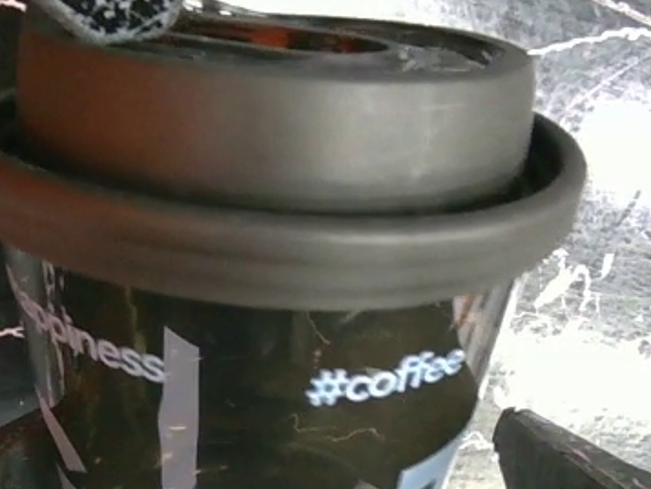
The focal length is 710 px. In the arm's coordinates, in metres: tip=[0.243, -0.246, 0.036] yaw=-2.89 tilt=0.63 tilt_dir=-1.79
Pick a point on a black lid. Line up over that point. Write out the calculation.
Black lid: at (268, 161)
Spot straight below the gripper: (296, 423)
Offset right in the image ≈ -0.022 m
Offset up in the image ≈ 0.058 m
Image right, in the arm's axes = (cos(yaw), sin(yaw)) = (cos(-2.89), sin(-2.89)) = (-0.969, -0.249)
Image up, in the arm's axes = (-sin(yaw), cos(yaw)) = (0.249, -0.969)
Move = offset right * image right + offset up * image up = -0.022 * (-0.969, -0.249) + 0.058 * (0.249, -0.969) = (0.036, -0.051) m
New position = tip + move = (0.243, -0.246) + (0.036, -0.051) = (0.279, -0.297) m
Length of the move = sqrt(0.036^2 + (-0.051)^2) = 0.062 m
Lined up before the move (within 0.02 m)? 0.062 >= 0.02, so no
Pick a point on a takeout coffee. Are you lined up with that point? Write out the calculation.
Takeout coffee: at (268, 436)
Spot straight below the gripper: (296, 423)
Offset right in the image ≈ -0.021 m
Offset up in the image ≈ 0.024 m
Image right, in the arm's axes = (cos(yaw), sin(yaw)) = (cos(-2.89), sin(-2.89)) = (-0.969, -0.249)
Image up, in the arm's axes = (-sin(yaw), cos(yaw)) = (0.249, -0.969)
Move = offset right * image right + offset up * image up = -0.021 * (-0.969, -0.249) + 0.024 * (0.249, -0.969) = (0.026, -0.018) m
New position = tip + move = (0.243, -0.246) + (0.026, -0.018) = (0.269, -0.264) m
Length of the move = sqrt(0.026^2 + (-0.018)^2) = 0.032 m
Lined up (within 0.02 m)? 0.032 >= 0.02, so no
